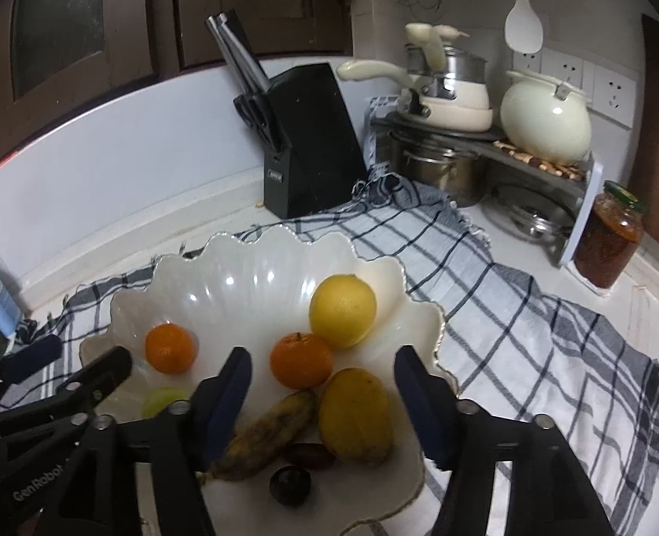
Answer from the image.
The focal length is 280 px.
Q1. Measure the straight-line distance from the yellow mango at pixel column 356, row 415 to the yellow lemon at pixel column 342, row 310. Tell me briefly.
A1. Around 7.9 centimetres, point to point.

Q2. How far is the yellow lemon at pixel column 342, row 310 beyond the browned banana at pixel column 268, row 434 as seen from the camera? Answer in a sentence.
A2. I'd say 5.1 centimetres.

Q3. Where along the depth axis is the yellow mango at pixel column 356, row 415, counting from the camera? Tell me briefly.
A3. Roughly 15.5 centimetres from the viewpoint.

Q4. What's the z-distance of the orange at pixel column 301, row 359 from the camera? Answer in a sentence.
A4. The depth is 19.3 centimetres.

